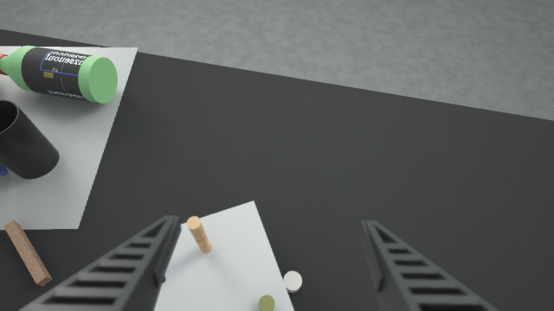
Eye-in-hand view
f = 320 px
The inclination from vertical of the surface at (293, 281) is 90°.
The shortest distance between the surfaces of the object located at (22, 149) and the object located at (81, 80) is 3 in.
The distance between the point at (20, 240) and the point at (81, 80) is 8 in.
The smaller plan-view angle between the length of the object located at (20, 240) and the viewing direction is 48°.
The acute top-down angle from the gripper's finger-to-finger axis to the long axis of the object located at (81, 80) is 10°.
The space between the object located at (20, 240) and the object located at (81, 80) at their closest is 7 in.
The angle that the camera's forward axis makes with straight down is 33°.
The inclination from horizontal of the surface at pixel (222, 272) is 0°.
